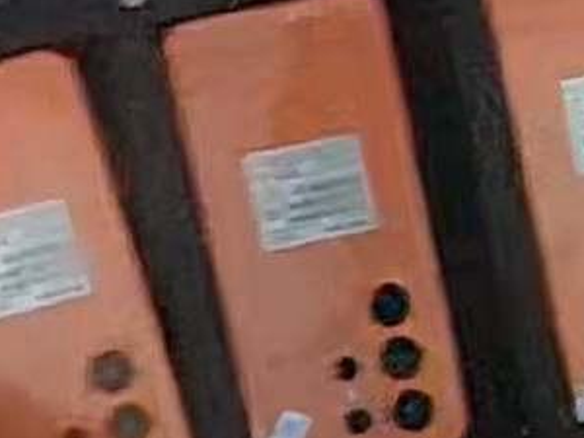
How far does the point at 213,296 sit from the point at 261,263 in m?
0.021

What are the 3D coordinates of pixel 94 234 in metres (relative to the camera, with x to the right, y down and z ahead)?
(-0.068, 0.005, 0.510)

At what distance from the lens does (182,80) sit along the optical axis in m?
0.505

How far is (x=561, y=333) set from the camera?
51.8 centimetres

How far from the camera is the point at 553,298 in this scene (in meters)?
0.518

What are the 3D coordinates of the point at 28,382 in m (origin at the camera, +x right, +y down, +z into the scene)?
(-0.091, 0.057, 0.518)

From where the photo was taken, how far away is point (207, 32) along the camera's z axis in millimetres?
502

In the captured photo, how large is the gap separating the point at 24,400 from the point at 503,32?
0.211 m

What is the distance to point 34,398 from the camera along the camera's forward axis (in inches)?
20.40

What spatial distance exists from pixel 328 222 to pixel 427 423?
0.081 metres

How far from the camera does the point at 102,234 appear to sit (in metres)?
0.510

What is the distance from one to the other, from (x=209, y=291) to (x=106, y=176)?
54 mm

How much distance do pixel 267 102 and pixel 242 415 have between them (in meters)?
0.112

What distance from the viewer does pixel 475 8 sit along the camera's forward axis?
502 millimetres

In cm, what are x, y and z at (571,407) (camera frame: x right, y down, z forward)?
(10.2, 6.9, 51.8)

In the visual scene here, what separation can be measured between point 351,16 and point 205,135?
0.066m

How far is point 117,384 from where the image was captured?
1.690 feet

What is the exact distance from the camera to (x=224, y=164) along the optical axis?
51.3 cm
